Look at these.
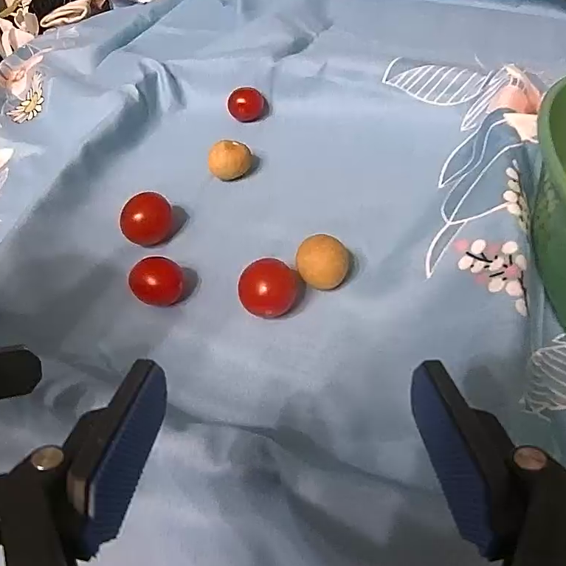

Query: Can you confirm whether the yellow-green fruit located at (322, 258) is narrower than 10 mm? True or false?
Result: false
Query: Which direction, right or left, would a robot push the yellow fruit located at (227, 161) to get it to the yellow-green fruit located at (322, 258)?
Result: right
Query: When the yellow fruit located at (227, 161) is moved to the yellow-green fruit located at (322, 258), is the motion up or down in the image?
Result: down
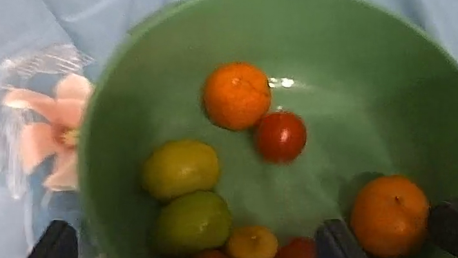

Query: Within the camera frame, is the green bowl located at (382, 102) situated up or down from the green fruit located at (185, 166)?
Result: up
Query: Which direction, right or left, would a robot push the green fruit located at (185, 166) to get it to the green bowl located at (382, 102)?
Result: right
